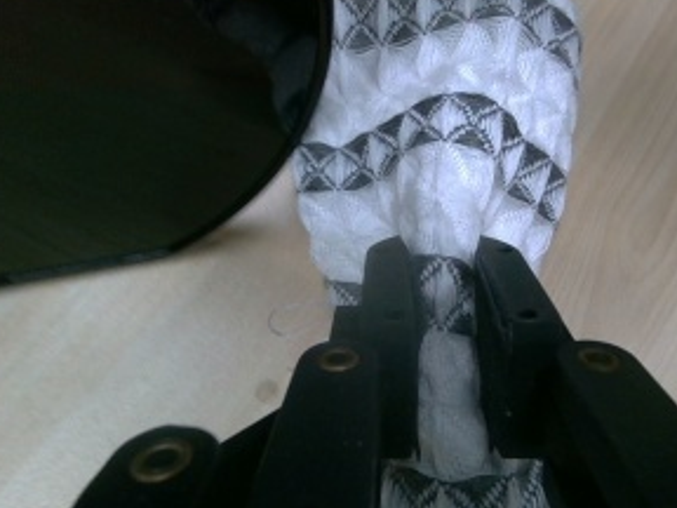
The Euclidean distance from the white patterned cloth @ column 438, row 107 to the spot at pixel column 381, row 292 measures 0.04 meters.
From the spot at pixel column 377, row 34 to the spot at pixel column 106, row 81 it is 0.05 meters.
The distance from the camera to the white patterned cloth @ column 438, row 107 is 0.10 meters.
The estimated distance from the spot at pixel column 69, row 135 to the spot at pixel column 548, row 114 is 0.10 meters.
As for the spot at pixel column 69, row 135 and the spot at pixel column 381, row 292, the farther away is the spot at pixel column 69, row 135.
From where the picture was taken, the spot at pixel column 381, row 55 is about 0.10 meters away.
